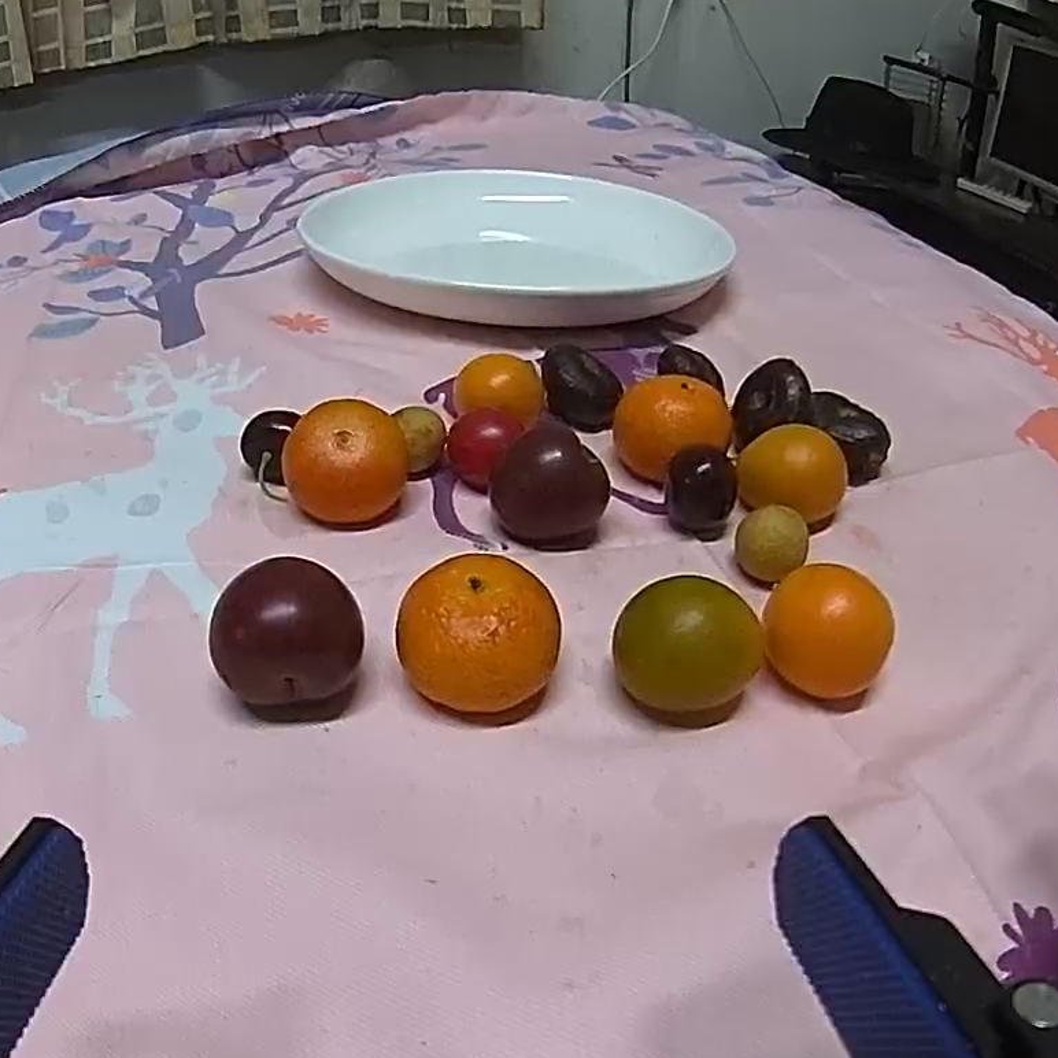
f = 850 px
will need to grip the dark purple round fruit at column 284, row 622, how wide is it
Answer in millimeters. 40 mm.
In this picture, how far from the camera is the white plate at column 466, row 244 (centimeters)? 50.9 cm.
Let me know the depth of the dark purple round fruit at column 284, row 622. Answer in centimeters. 21.1 cm.
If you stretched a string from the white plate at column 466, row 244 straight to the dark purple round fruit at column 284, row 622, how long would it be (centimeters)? 38.2 cm.
